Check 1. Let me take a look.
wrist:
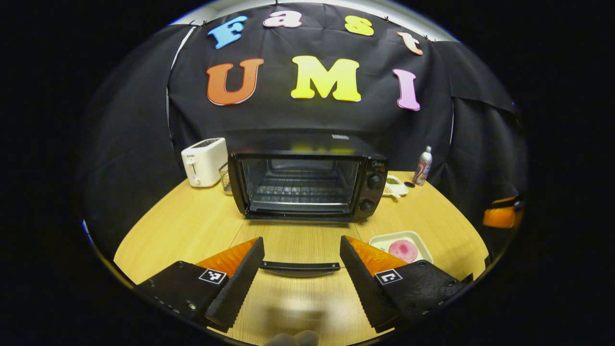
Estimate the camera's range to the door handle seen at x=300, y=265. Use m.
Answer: 0.215 m.
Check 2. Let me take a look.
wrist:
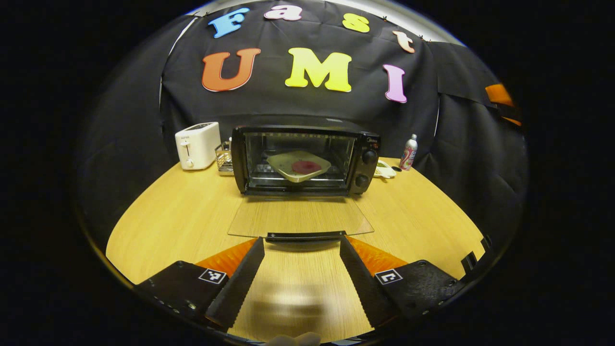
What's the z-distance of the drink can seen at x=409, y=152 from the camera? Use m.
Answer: 0.529 m.
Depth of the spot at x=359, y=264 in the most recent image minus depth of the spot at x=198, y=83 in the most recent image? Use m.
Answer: -0.377 m.
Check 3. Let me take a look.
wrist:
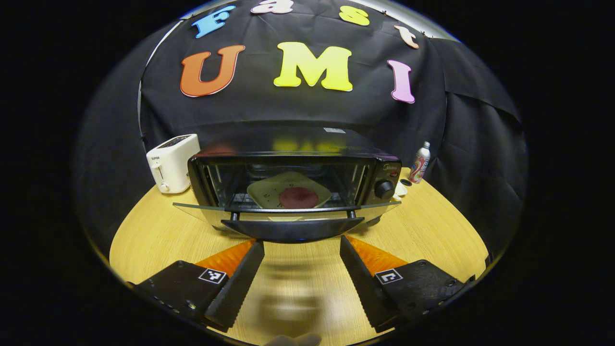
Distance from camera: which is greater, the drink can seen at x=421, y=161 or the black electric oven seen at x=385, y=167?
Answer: The drink can.
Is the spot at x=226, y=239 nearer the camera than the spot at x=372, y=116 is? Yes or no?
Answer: Yes.
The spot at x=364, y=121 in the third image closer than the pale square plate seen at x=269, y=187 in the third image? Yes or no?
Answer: No.
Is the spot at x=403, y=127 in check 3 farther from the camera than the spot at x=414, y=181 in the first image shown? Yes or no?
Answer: Yes.
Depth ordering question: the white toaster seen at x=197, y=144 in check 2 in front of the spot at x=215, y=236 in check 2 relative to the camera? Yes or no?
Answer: No.
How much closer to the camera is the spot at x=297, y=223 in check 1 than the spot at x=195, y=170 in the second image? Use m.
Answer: 0.083 m.
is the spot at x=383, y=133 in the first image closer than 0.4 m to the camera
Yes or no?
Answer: No.
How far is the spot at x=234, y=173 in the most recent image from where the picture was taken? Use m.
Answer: 0.289 m.
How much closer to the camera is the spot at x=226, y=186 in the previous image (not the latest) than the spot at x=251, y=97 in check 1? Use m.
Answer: 0.204 m.
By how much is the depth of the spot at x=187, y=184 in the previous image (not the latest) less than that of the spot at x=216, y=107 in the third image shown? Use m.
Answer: 0.119 m.
